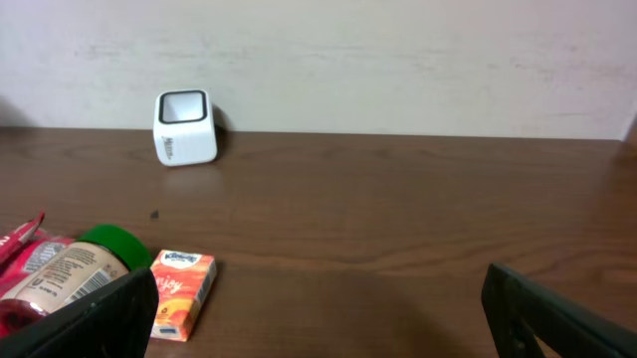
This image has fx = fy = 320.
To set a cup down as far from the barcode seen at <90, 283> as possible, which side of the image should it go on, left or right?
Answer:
Right
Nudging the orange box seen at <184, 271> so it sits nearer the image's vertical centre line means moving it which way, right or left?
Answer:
Right
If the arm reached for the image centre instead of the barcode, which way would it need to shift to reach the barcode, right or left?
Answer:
Left
